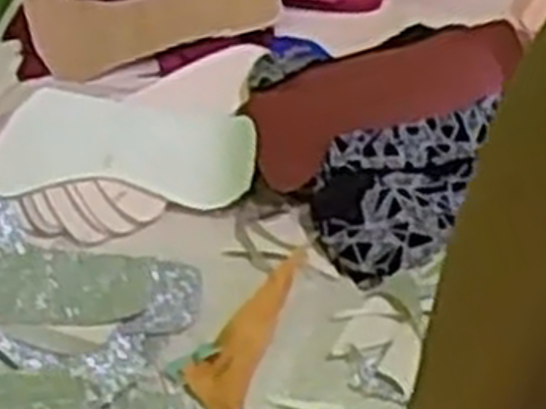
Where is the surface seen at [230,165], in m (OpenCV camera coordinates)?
(-0.024, -0.022, 0.732)

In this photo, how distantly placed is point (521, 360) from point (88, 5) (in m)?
0.526

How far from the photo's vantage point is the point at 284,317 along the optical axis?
690mm

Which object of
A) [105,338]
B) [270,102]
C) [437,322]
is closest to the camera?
[437,322]

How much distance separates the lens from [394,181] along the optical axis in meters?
0.735

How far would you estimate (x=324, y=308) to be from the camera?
69.5 centimetres

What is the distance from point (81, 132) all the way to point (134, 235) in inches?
2.68

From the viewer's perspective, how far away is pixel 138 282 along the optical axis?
70.8 centimetres

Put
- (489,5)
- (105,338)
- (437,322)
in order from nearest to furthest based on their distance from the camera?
1. (437,322)
2. (105,338)
3. (489,5)

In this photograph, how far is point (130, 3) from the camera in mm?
853

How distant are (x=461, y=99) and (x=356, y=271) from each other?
0.136 metres

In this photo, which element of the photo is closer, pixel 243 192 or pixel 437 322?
pixel 437 322

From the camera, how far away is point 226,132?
2.418 ft

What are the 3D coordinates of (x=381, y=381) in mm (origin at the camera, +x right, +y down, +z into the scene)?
(58, 94, 667)

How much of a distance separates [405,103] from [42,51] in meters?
0.255

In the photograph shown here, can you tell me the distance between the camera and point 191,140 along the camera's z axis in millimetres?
741

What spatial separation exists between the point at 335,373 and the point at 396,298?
0.193ft

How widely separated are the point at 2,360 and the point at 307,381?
0.527 feet

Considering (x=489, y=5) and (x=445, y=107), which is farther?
(x=489, y=5)

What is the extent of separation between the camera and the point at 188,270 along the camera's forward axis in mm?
717

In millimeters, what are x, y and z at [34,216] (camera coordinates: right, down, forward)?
(-137, 7, 736)

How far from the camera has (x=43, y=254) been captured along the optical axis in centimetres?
72.2

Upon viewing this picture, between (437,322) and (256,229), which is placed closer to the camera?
(437,322)
